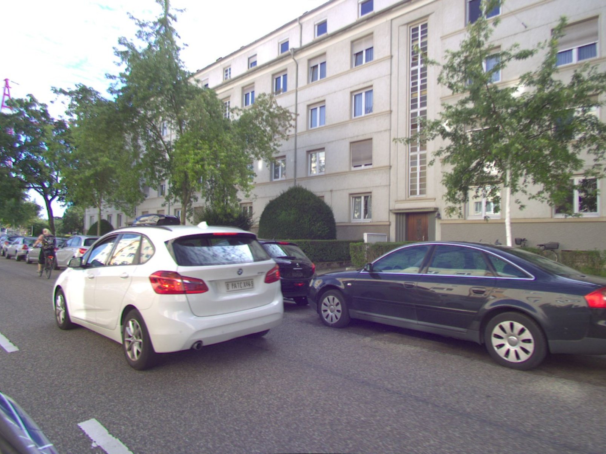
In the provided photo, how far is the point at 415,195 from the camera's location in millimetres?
19899

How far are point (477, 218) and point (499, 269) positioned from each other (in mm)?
14205

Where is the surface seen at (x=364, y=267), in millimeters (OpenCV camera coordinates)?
(1043, 666, 6325)

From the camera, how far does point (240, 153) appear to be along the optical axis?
17.1m

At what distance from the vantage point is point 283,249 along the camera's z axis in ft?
15.2

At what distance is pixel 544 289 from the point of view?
3980mm

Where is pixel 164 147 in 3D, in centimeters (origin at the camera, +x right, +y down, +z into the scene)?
(-704, -394, 1941)

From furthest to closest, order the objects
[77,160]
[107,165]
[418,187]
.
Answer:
[77,160] > [107,165] > [418,187]

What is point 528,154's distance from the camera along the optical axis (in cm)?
942

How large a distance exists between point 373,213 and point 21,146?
35042 mm

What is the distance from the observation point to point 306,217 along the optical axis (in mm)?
17336

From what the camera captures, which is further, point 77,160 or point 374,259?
point 77,160

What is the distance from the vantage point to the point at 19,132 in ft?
107

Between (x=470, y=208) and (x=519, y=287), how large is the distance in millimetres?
14856

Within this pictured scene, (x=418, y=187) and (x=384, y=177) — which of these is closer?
(x=384, y=177)

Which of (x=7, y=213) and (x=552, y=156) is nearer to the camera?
(x=552, y=156)

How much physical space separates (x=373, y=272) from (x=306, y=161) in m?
20.0

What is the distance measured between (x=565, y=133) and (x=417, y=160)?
10836 mm

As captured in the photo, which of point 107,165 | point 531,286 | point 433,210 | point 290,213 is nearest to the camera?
point 531,286

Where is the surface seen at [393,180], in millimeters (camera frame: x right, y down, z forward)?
(4944, -2466, 20413)

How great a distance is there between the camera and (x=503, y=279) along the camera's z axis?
4358 mm

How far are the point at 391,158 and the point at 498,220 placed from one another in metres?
6.49

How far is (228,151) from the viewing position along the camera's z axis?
16.8 metres
